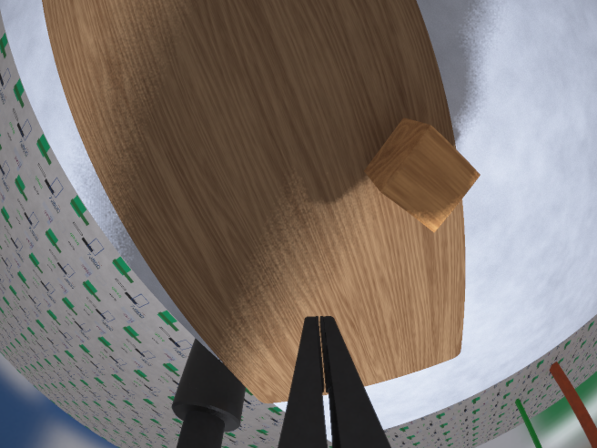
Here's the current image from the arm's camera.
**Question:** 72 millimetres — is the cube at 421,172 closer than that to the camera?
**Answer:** No.

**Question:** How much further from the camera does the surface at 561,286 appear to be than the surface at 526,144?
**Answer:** 60 millimetres.

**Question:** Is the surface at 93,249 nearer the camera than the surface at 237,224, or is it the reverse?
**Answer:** The surface at 237,224.

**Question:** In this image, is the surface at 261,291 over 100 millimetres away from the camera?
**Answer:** Yes.

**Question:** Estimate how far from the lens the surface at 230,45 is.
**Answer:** 127 millimetres.

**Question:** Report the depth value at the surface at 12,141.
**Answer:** 739 millimetres.

